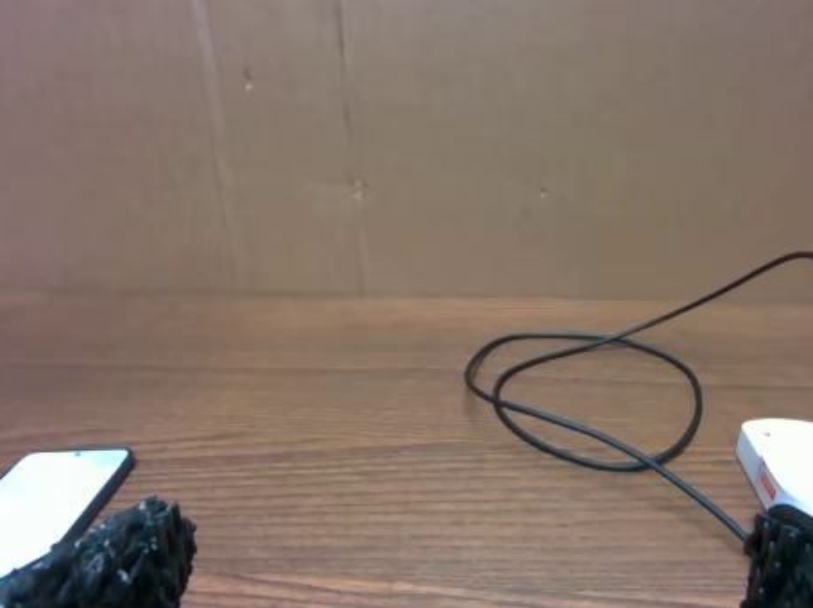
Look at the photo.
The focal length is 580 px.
forward distance from the jaw tips along the approach axis to the phone (metres) = 0.20
sideways offset of the phone from fingertips (metres; positive means right) = -0.27
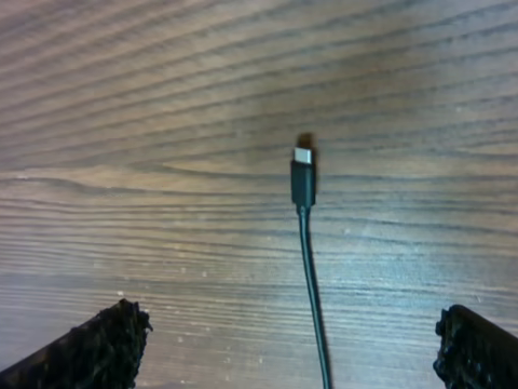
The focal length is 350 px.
forward distance from the jaw tips along the approach axis to the long thin black charger (metres) = 0.08
